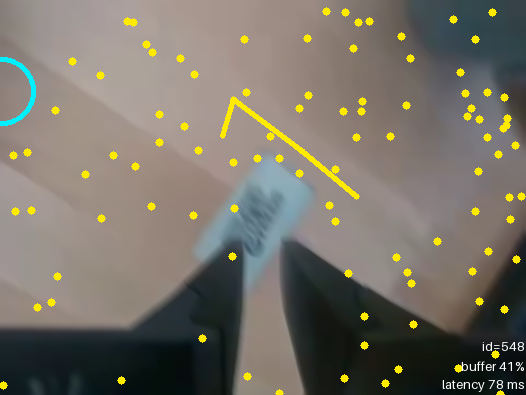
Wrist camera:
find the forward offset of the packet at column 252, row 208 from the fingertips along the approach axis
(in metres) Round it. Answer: 0.07 metres
